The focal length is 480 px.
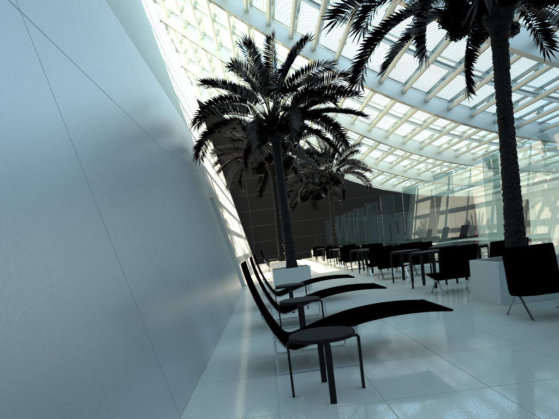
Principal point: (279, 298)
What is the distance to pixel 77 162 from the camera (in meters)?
3.56

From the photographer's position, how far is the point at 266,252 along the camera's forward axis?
123 ft

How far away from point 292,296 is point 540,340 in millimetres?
4706

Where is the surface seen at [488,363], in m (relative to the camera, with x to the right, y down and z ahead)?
(1.88, 0.59, 4.28)

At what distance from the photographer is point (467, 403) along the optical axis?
3.40 meters

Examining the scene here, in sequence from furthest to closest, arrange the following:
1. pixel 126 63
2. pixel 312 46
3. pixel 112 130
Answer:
pixel 312 46 → pixel 126 63 → pixel 112 130

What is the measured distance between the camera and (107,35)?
684 cm

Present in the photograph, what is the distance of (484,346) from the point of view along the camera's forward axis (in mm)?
4894

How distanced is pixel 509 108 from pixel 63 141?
21.5 feet

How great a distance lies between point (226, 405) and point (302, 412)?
742 mm

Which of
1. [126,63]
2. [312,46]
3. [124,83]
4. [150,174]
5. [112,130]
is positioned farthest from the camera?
[312,46]

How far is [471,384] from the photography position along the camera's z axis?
3.79 metres

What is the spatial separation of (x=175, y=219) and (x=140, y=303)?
3.45m

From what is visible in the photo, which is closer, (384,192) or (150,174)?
(150,174)

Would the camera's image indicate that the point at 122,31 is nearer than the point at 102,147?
No

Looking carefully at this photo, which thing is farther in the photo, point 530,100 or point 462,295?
point 530,100

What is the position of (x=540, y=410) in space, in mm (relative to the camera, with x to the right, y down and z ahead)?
(1713, 740, 3127)

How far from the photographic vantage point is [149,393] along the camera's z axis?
335 cm

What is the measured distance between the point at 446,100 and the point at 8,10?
60.4 ft

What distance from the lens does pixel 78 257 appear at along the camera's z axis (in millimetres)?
2948

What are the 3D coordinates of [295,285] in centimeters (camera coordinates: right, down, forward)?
(30, -23, 888)

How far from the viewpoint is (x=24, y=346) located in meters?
2.04

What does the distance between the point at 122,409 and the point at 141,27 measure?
12.7 metres
